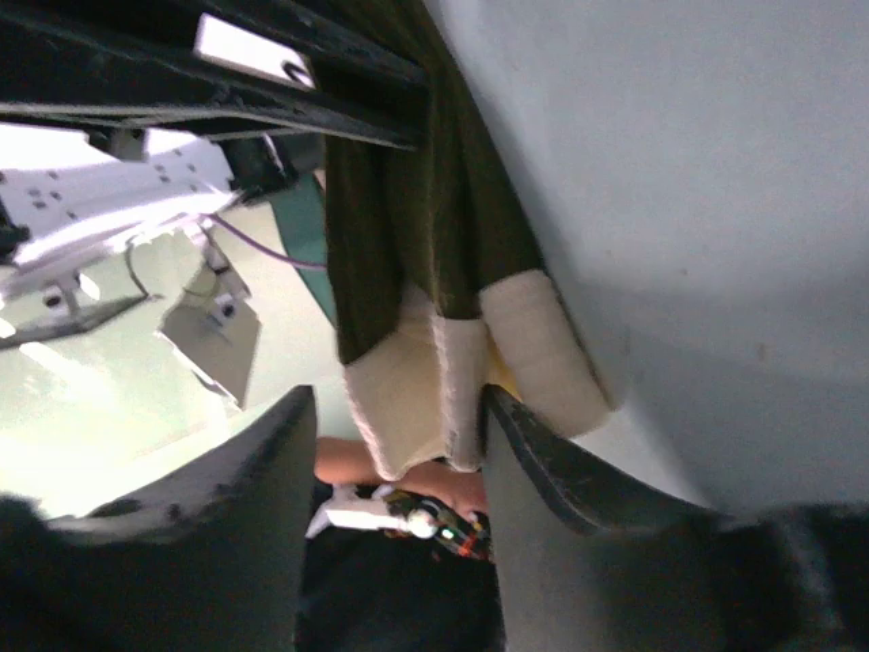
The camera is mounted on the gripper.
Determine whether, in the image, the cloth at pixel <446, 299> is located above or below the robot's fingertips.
above
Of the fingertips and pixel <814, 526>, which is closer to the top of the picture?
the fingertips
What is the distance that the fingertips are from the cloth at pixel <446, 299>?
34 mm
